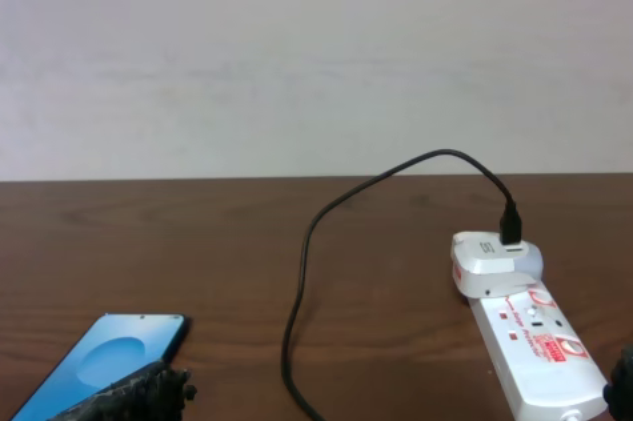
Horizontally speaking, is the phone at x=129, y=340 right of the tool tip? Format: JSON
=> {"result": false}
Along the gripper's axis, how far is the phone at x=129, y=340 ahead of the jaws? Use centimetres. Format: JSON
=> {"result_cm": 19.4}
